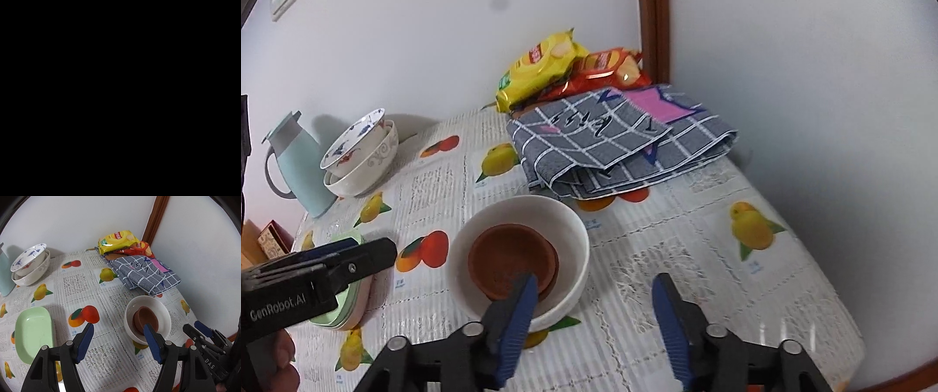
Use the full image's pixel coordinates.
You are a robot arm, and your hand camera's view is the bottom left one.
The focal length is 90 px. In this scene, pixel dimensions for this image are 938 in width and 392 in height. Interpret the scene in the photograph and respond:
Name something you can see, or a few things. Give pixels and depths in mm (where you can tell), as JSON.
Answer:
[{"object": "green rectangular plate", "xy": [32, 331]}, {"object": "folded grey checked cloth", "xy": [144, 273], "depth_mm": 326}, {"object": "white bowl", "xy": [162, 310], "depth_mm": 224}]

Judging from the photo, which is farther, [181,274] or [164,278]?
[181,274]

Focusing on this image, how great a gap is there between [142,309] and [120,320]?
68mm

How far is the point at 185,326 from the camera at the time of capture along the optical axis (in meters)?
0.137

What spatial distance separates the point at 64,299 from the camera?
0.237 metres

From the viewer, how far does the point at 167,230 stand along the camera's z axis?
1.248 ft

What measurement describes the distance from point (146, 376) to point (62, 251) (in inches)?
23.26

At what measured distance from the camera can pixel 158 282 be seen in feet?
1.015

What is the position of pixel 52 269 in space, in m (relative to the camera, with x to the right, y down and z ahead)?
(-0.270, -0.129, 0.290)

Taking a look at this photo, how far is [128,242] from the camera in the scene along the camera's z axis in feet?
1.120

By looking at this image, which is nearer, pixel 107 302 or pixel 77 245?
pixel 107 302

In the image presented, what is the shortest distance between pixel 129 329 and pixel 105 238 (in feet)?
1.267

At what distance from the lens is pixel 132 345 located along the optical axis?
0.212 metres

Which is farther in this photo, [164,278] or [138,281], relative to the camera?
[164,278]

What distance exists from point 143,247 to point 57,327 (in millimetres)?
480

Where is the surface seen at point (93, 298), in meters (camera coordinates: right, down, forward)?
(-0.073, -0.007, 0.261)

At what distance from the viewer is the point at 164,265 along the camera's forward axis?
38.1 cm

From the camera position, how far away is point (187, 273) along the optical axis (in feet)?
1.287
